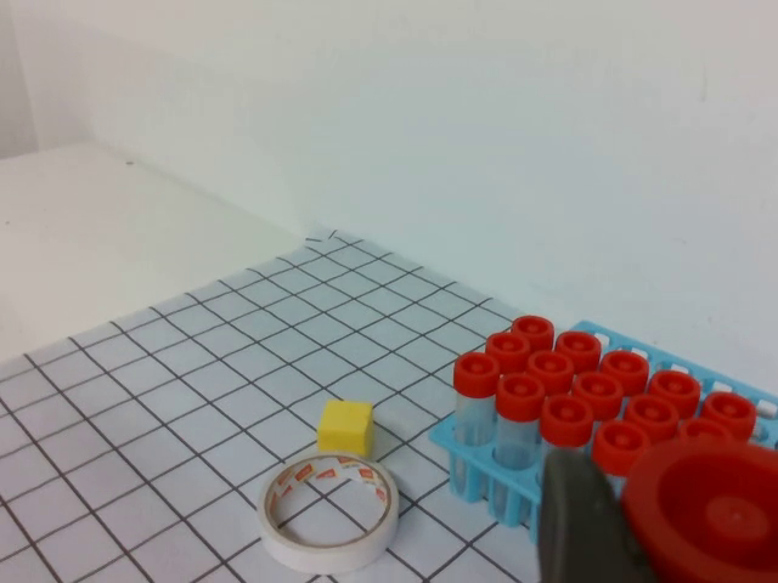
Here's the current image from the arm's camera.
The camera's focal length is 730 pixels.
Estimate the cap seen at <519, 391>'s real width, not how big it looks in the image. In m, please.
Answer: About 0.026 meters
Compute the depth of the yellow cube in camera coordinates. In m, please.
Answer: About 0.499 meters
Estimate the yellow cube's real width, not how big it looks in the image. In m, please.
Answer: About 0.036 meters
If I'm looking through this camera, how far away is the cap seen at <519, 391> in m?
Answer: About 0.426 meters
